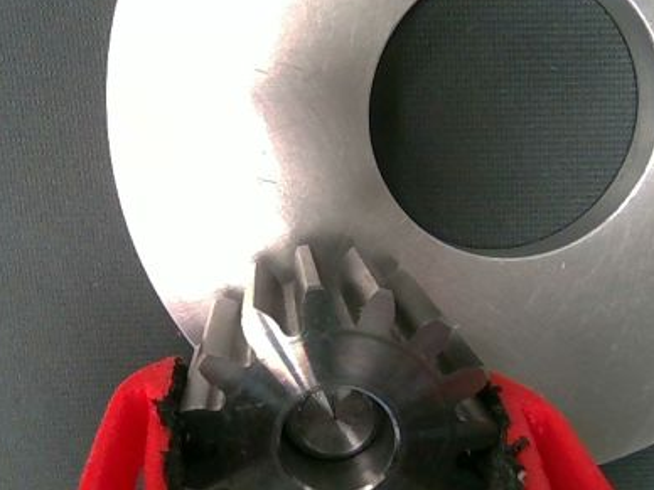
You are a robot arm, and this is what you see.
The distance of the spot at (69, 125) from the round silver disc at (255, 122) is about 0.033 meters.
Measured from the camera, the round silver disc at (255, 122) is 0.107 meters away.
In this image, the depth of the spot at (447, 435) is roughly 0.087 meters.
Measured from the camera, the spot at (91, 273) is 0.115 meters away.
The spot at (636, 344) is at a depth of 0.124 meters.
Between the spot at (376, 142) and the spot at (91, 273), the distance is 0.056 meters.
